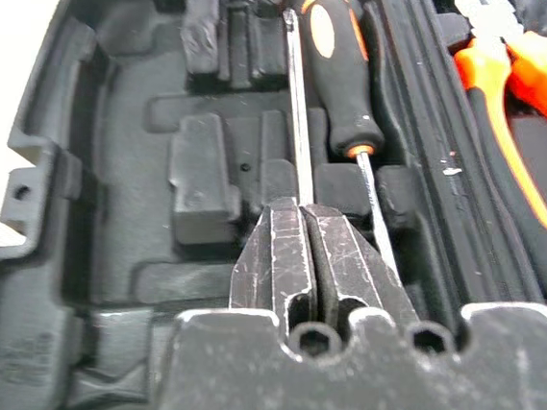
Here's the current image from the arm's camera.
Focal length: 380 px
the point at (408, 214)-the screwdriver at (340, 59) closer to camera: point at (408, 214)
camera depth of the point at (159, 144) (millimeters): 152
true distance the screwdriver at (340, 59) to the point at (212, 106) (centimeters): 6
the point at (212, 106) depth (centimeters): 16
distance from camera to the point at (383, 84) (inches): 6
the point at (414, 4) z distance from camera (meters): 0.16
